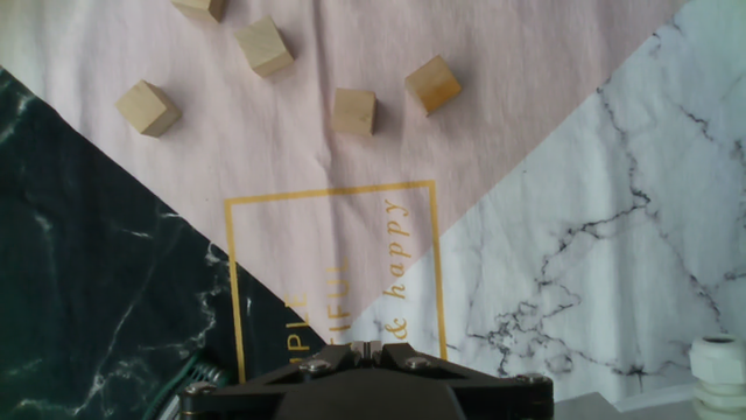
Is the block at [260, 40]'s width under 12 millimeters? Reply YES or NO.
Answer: NO
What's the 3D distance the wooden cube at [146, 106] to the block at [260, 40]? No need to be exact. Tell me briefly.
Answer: Around 100 millimeters, point to point.
